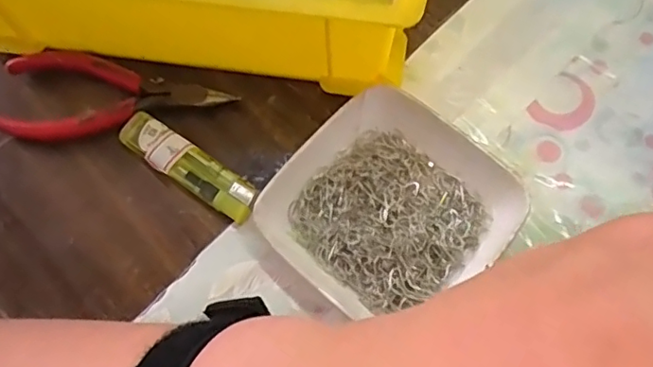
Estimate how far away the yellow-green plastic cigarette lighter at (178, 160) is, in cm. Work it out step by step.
Opposite edges: (125, 124), (251, 207)
Physical size ≈ 7.5 cm
Size in the image = sqrt((251 - 125)^2 + (207 - 124)^2) = 151 px
Focal length ≈ 580 px
Distance from the camera = focal length * physical size / size in the image = 580 * 7.5 / 151 = 28.8 cm
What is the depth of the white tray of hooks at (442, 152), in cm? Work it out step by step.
Opposite edges: (320, 127), (480, 273)
Physical size ≈ 10.0 cm
Size in the image = sqrt((480 - 320)^2 + (273 - 127)^2) = 217 px
Distance from the camera = focal length * physical size / size in the image = 580 * 10.0 / 217 = 26.7 cm
